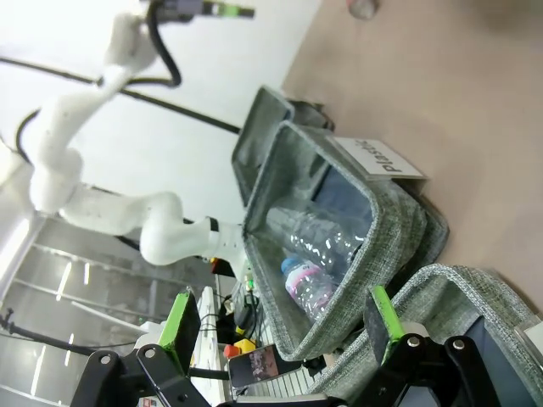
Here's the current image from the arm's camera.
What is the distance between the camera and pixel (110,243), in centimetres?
352.0 centimetres

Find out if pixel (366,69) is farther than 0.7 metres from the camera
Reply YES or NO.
NO

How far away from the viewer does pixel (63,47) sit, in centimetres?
93.0 centimetres

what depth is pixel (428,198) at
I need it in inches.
12.3 inches

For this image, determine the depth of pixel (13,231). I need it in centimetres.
242.8 centimetres

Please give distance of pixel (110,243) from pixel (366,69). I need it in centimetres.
380.7 centimetres

